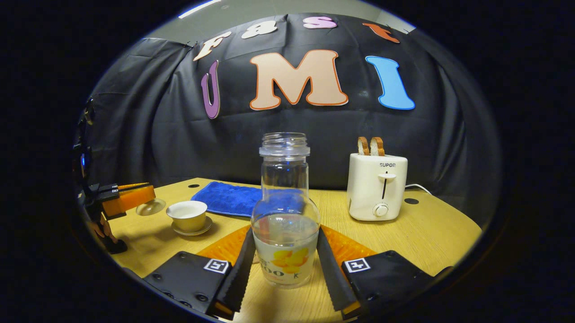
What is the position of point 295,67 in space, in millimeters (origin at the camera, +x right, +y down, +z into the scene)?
(29, -452, 455)

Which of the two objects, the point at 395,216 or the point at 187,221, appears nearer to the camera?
the point at 187,221

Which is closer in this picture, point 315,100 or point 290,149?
point 290,149

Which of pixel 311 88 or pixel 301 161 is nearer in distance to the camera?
pixel 301 161

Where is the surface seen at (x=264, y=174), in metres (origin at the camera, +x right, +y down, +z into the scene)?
(-0.018, 0.008, 0.106)

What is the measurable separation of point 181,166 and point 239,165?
35.8 centimetres

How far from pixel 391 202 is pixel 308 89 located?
1.620 feet

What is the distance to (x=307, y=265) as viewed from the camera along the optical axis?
10.8 cm

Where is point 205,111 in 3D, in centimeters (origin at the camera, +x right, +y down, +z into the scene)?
(-42.2, -31.1, 59.6)

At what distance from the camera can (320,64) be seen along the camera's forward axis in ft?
1.400

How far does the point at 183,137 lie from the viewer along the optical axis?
621mm

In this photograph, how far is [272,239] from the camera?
0.320 ft

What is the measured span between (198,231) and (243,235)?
0.178 meters

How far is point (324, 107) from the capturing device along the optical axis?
46.6cm

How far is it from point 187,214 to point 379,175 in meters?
0.393

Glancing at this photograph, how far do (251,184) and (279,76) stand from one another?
54.8cm

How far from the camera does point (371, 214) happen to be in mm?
259

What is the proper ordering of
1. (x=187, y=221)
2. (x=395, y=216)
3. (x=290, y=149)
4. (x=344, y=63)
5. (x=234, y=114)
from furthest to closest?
1. (x=234, y=114)
2. (x=344, y=63)
3. (x=395, y=216)
4. (x=187, y=221)
5. (x=290, y=149)

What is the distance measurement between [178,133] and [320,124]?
0.781 meters

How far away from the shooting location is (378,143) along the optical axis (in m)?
0.310

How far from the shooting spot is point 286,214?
10.4 cm

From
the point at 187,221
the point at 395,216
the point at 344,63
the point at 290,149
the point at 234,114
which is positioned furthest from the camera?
the point at 234,114

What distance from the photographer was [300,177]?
10.4 centimetres
